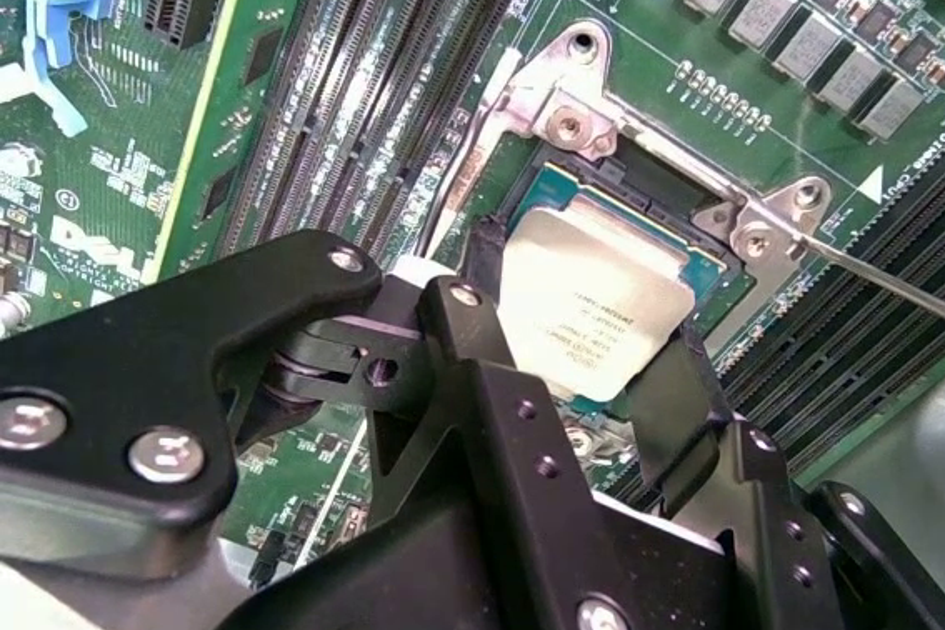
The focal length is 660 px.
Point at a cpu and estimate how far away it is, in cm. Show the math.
Location: (587, 315)
Endpoints: (503, 247), (667, 341)
Size in pixels = √((667 - 503)² + (341 - 247)²) = 189 px
True size ≈ 4.3 cm
Depth = focal length · true size / size in pixels = 660 · 4.3 / 189 = 15.0 cm
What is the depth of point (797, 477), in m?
0.183
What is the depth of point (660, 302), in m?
0.145
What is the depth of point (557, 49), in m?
0.123
